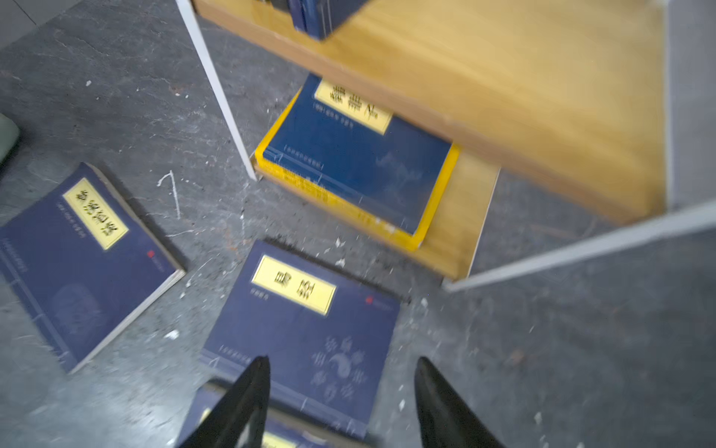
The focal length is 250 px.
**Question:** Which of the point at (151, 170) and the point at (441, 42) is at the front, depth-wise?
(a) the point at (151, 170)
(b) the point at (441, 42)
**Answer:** (b) the point at (441, 42)

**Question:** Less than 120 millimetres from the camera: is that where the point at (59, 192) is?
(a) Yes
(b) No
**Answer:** (b) No

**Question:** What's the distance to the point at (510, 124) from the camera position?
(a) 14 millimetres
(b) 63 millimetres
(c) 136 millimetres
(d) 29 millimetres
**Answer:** (c) 136 millimetres

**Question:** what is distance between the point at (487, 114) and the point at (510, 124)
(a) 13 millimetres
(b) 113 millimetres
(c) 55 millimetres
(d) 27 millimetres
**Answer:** (a) 13 millimetres

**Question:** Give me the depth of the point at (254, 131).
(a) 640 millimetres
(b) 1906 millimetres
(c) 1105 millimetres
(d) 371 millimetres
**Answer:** (d) 371 millimetres

